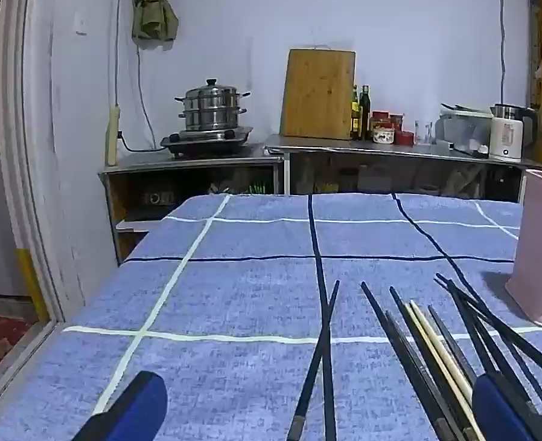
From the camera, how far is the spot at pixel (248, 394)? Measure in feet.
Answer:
0.8
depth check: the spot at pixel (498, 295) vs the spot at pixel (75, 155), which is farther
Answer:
spot at pixel (75, 155)
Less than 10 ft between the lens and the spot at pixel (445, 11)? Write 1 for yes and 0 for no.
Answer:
1
